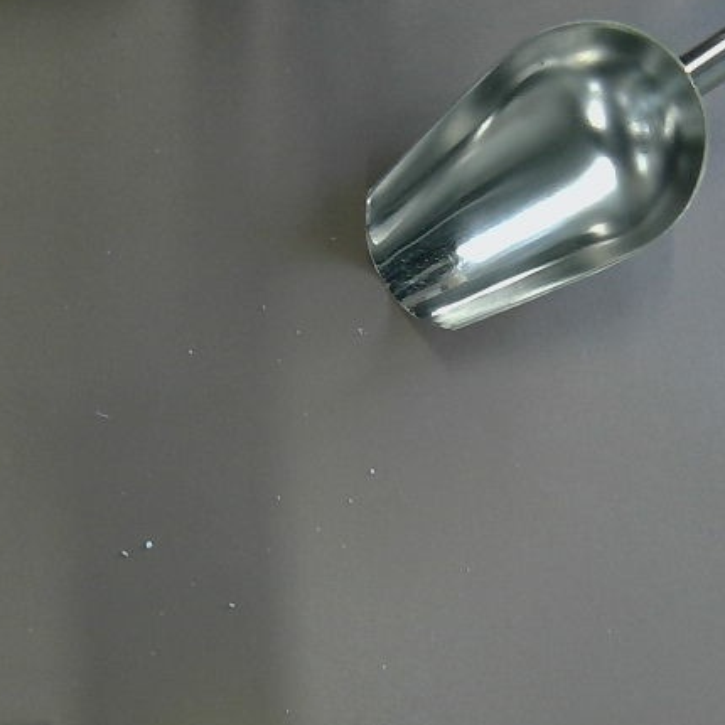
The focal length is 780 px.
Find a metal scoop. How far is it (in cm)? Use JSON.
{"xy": [569, 157], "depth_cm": 32.6}
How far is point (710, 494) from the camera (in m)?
0.357
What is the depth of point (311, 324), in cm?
34.8
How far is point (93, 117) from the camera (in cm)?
34.5
